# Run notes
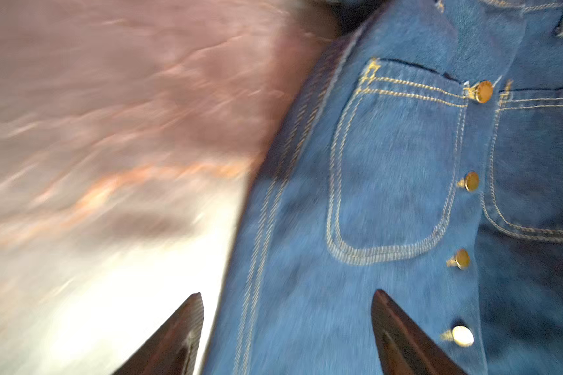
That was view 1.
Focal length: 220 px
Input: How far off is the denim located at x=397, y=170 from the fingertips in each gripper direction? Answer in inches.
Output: 2.9 in to the right, 1.1 in up, 2.7 in forward
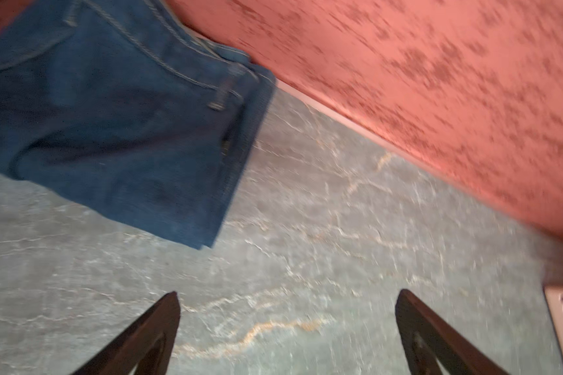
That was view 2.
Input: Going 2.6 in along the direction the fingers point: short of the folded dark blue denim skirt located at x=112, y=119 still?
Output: yes
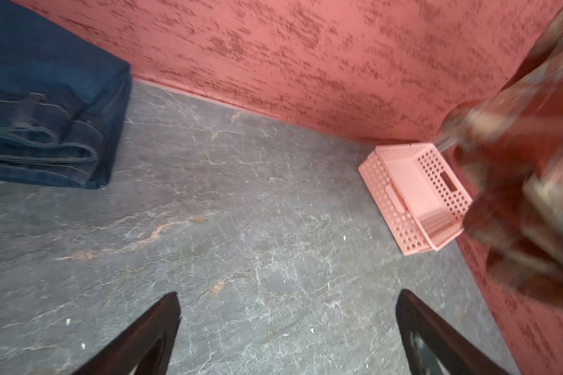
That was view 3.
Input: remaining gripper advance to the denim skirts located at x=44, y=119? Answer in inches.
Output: 6.5 in
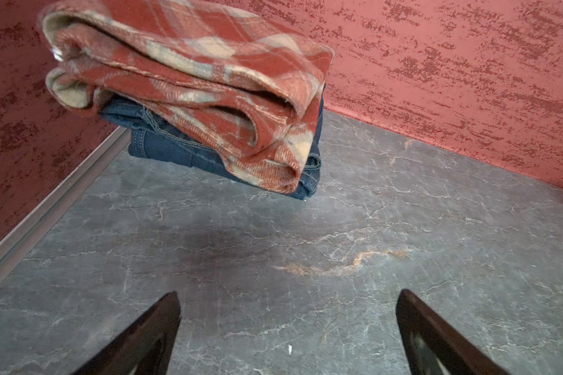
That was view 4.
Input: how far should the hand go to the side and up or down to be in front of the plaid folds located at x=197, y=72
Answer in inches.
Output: 2.4 in to the left, 3.2 in up
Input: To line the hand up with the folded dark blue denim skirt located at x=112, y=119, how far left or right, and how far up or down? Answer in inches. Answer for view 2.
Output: 5.8 in to the left, 1.8 in up
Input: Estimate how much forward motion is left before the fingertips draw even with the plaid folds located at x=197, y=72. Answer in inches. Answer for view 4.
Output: 4.3 in
